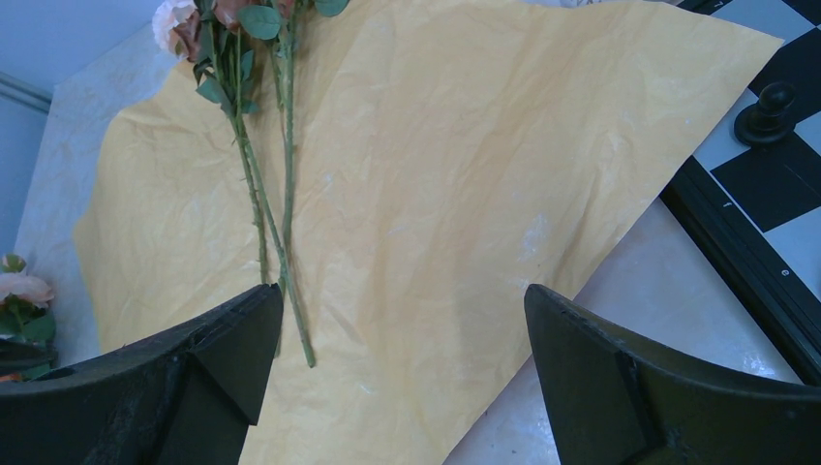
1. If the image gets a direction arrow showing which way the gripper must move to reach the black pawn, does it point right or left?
Right.
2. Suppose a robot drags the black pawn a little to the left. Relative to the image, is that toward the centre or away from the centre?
Toward the centre.
